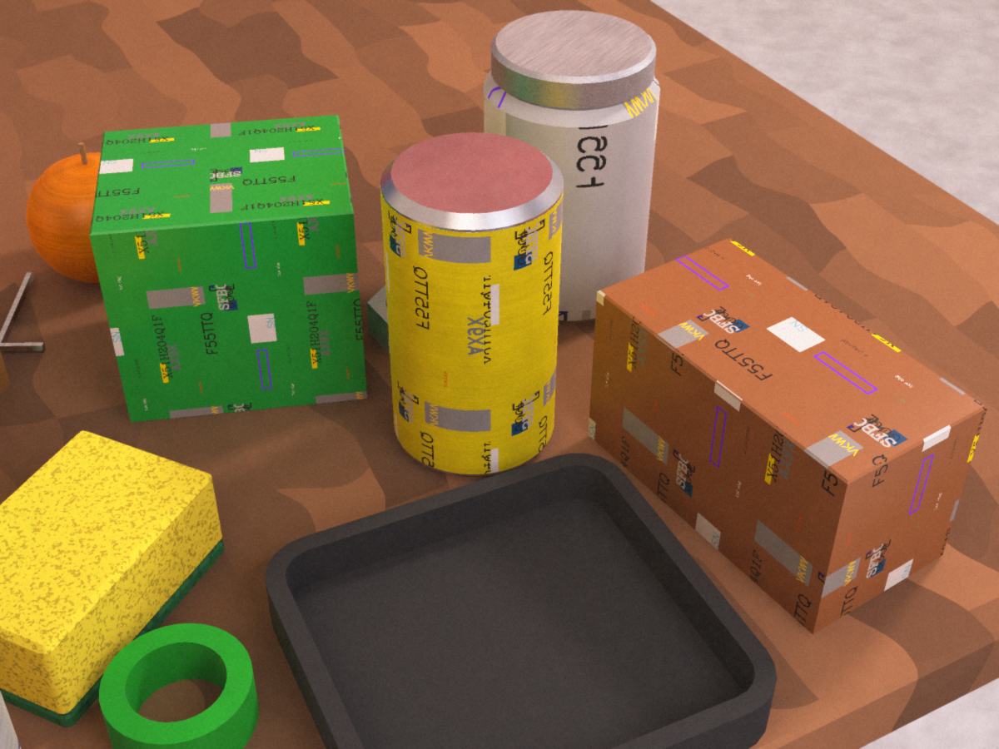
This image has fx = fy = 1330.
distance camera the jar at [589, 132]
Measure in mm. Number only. 542
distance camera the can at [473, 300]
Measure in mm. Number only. 469
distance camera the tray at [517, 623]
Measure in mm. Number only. 464
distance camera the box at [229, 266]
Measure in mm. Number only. 513
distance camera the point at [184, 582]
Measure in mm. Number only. 475
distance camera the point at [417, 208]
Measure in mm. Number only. 456
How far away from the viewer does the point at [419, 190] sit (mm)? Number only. 463
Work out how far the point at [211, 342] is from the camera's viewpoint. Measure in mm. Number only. 533
